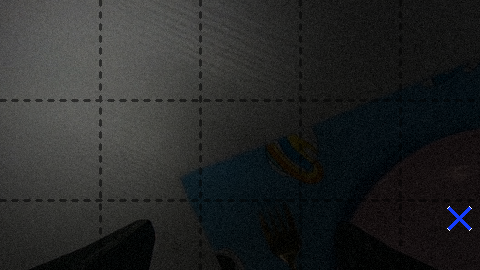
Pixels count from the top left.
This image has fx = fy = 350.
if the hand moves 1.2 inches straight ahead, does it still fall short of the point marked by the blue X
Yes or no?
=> yes
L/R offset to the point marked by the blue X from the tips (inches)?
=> right by 6.2
